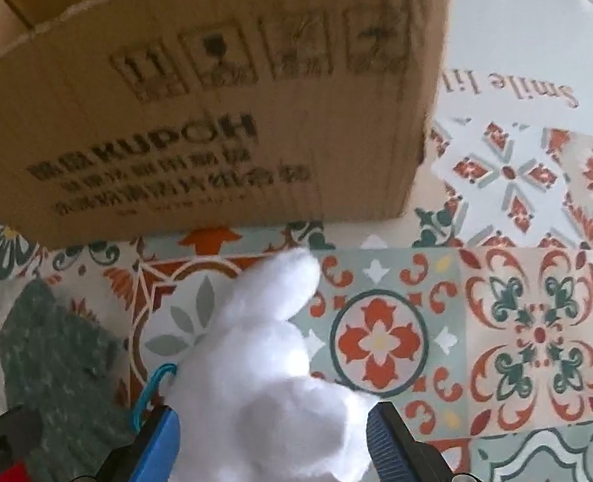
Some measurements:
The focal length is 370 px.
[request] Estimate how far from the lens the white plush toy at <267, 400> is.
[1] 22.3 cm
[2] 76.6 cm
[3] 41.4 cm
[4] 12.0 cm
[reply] [4] 12.0 cm
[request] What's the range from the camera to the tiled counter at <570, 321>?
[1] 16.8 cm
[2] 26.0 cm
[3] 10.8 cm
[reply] [1] 16.8 cm
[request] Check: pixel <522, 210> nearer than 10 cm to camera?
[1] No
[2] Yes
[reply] [1] No
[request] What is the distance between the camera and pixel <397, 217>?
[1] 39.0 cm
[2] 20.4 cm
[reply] [2] 20.4 cm
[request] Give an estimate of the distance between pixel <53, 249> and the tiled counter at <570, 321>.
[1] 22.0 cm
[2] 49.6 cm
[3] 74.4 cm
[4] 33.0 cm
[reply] [4] 33.0 cm
